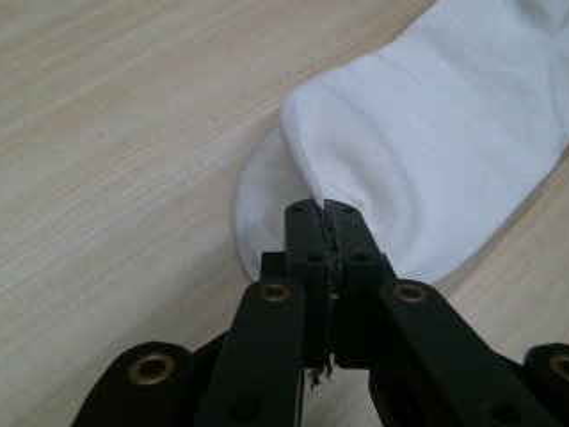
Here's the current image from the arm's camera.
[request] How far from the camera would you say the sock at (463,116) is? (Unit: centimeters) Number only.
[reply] 15.0
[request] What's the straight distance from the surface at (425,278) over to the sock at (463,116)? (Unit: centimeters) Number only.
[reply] 7.3
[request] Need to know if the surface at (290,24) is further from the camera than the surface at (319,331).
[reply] yes
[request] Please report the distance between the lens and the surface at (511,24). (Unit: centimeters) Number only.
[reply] 16.7
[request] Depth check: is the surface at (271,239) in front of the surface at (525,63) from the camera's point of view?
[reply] yes
